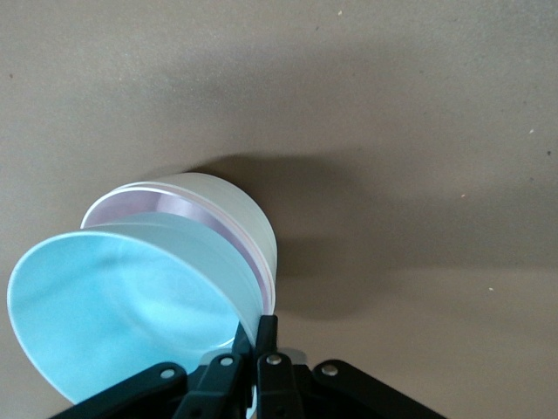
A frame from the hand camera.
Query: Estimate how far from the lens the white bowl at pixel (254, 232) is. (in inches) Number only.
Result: 7.0
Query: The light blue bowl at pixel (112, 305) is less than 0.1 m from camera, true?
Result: No
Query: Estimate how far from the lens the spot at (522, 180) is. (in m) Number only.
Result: 0.165
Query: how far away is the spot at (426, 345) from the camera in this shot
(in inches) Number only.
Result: 8.9
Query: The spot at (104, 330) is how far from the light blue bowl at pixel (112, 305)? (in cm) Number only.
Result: 1.3
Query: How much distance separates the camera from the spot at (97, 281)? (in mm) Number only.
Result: 178
